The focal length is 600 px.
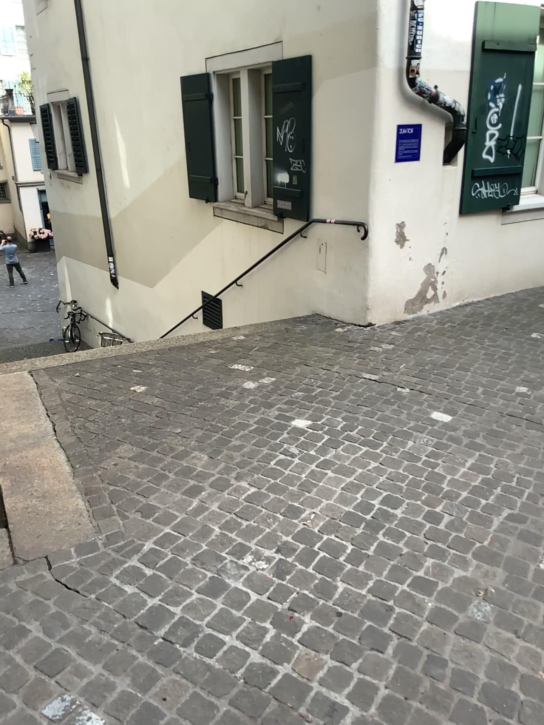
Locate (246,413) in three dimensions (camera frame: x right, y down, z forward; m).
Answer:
(-0.14, 0.35, 3.58)

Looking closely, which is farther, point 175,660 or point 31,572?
point 31,572

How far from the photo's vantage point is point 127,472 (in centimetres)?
296

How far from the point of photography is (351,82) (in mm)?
4926

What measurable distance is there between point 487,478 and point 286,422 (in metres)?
1.13

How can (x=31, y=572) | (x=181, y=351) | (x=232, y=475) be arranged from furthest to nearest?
(x=181, y=351) → (x=232, y=475) → (x=31, y=572)

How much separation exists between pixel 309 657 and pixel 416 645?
0.35 meters

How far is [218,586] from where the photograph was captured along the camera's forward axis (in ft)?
7.11

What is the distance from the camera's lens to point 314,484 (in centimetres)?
283

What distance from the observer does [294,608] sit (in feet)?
6.77

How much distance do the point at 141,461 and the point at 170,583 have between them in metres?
0.98

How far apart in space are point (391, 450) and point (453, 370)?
123 centimetres

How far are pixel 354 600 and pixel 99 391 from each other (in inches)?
95.5

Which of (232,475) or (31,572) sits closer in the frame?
(31,572)

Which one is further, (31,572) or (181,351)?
(181,351)

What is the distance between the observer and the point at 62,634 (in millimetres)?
1956

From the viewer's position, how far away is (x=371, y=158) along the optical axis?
4.79 m

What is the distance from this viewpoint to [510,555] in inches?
92.4

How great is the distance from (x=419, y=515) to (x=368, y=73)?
11.9 ft

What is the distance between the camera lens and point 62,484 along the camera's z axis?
9.43 ft

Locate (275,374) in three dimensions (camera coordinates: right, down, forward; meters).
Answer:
(0.03, 0.13, 4.14)

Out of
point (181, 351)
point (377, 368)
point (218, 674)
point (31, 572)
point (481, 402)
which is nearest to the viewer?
point (218, 674)

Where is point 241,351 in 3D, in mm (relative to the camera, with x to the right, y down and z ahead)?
(-230, -26, 4605)
